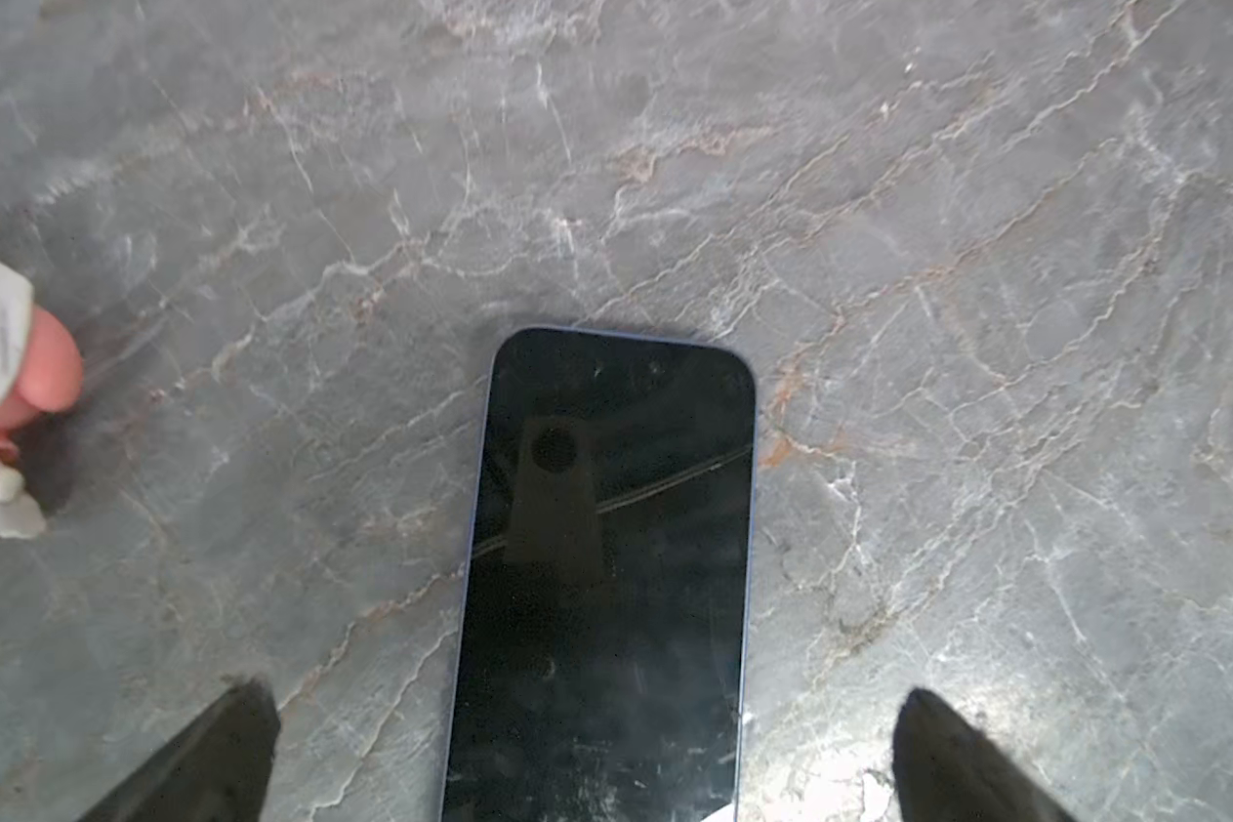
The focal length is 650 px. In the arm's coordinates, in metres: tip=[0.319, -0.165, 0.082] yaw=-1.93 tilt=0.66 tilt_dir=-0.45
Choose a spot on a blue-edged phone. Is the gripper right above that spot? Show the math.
Blue-edged phone: at (605, 576)
Going straight down, the gripper lands at: (550, 617)
Offset right in the image ≈ 0.014 m
Offset up in the image ≈ 0.008 m
Image right, in the arm's axes = (cos(yaw), sin(yaw)) = (cos(-1.93), sin(-1.93)) = (-0.352, -0.936)
Image up, in the arm's axes = (-sin(yaw), cos(yaw)) = (0.936, -0.352)
Move = offset right * image right + offset up * image up = 0.014 * (-0.352, -0.936) + 0.008 * (0.936, -0.352) = (0.003, -0.016) m
Target = tip + move = (0.319, -0.165) + (0.003, -0.016) = (0.322, -0.181) m
Distance to move = sqrt(0.003^2 + (-0.016)^2) = 0.016 m
Lined up (within 0.02 m)? 0.016 < 0.02, so yes
